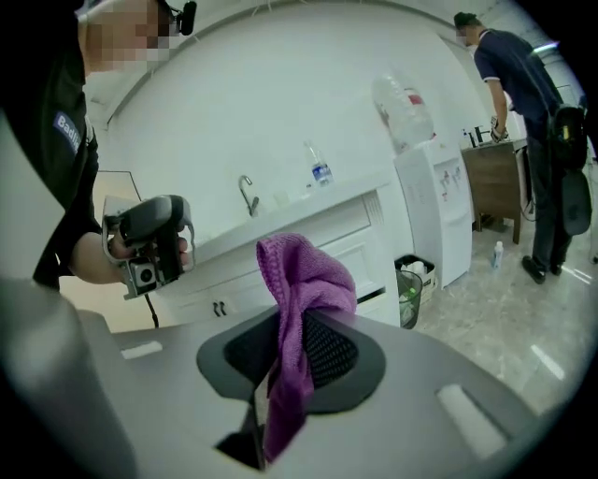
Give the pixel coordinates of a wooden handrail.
The camera can't see the wooden handrail from here.
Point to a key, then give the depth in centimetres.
The camera can't see the key from here.
How far away from the viewer does the surface at (213, 117) sit? No need to be exact.
69 centimeters
At which pixel can you see a purple cloth, and how far away, in centimetres?
(304, 272), 10 centimeters
